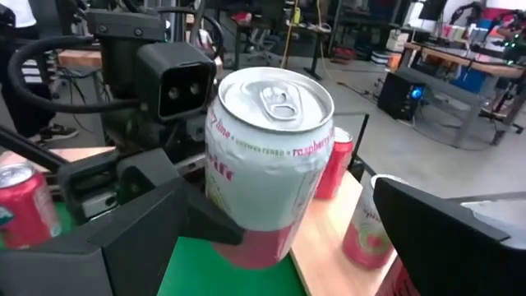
1. How long is the white-topped can seen at 269,117 in reality?
[a] 5.7 cm
[b] 12.7 cm
[c] 8.5 cm
[d] 19.1 cm
[c] 8.5 cm
2. Would the white-topped can seen at 269,117 go between two walls 3 cm apart?
[a] No
[b] Yes
[a] No
3. Which is nearer in depth, the white-topped can seen at 269,117 or the raspberry-lime can seen at 367,246?
[a] the raspberry-lime can
[b] the white-topped can
[b] the white-topped can
